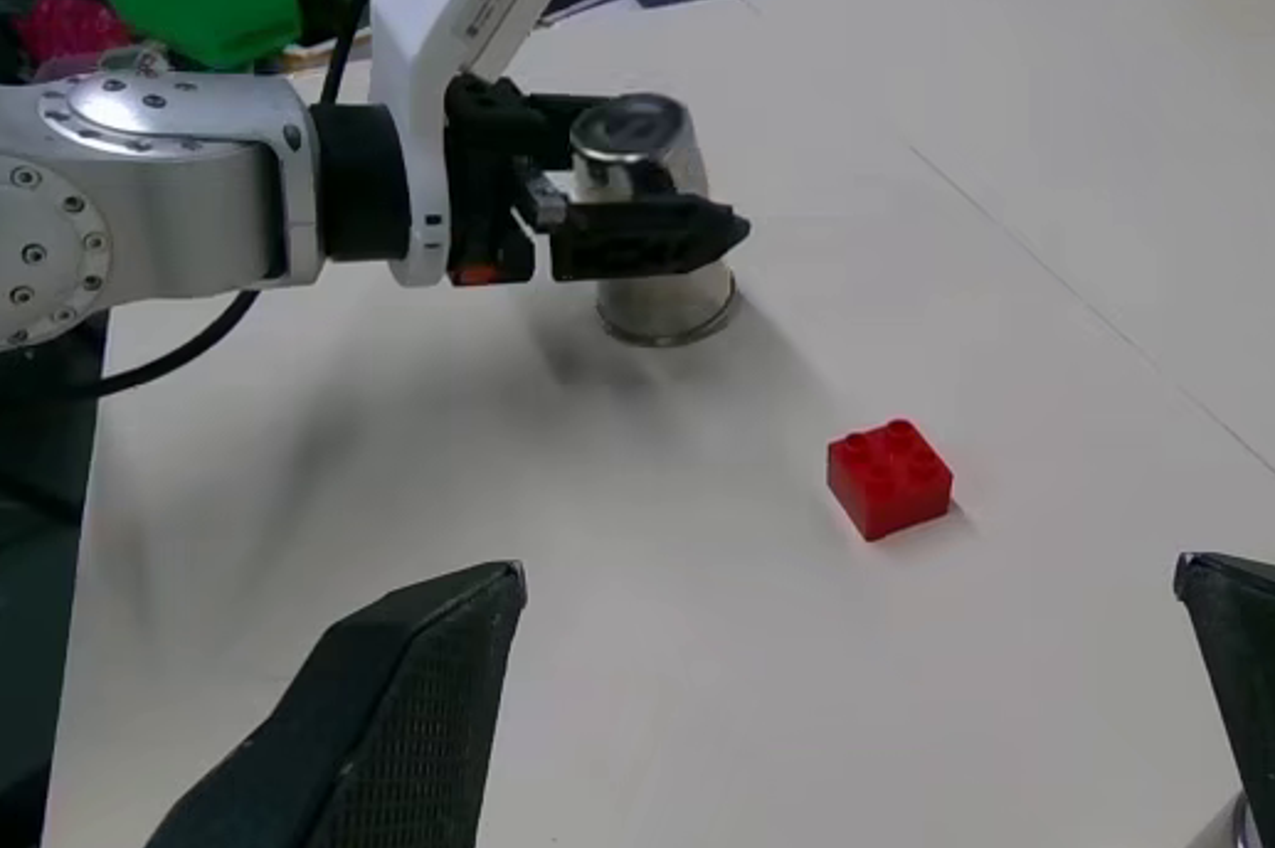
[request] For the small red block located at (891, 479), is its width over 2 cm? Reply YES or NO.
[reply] YES
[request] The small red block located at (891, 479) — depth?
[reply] 307 mm
